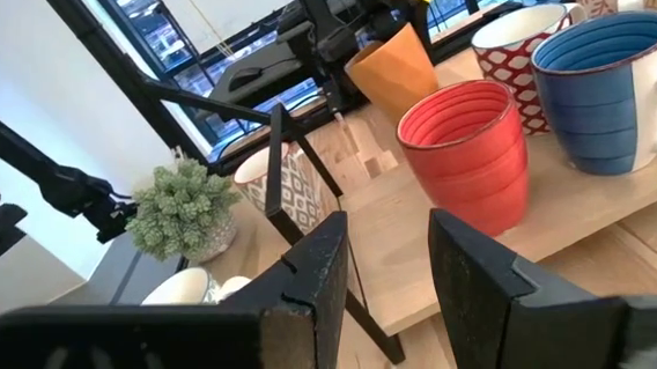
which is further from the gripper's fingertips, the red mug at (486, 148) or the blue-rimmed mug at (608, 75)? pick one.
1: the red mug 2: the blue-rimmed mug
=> 2
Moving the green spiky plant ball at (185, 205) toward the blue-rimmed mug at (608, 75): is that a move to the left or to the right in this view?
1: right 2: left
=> 1
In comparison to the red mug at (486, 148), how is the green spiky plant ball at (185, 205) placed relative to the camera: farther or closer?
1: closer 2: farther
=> 2
